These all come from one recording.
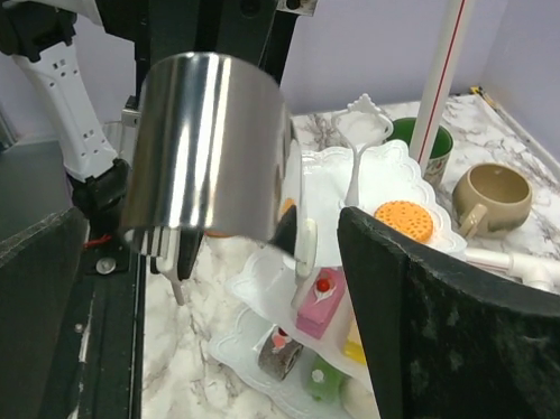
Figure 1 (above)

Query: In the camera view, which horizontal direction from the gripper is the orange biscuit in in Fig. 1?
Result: right
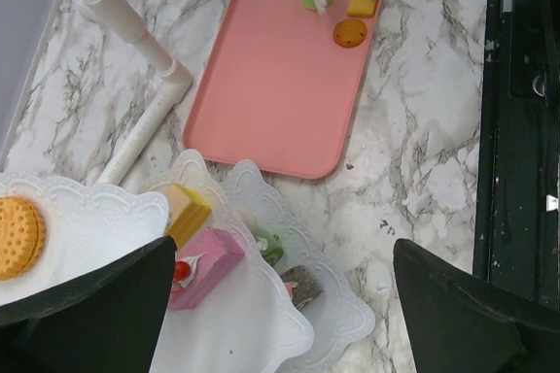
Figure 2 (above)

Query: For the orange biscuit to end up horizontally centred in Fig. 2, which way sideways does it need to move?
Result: right
